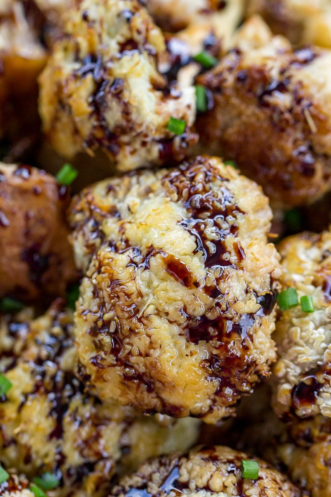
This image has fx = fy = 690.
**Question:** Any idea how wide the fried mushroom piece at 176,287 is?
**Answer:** 1.3 inches

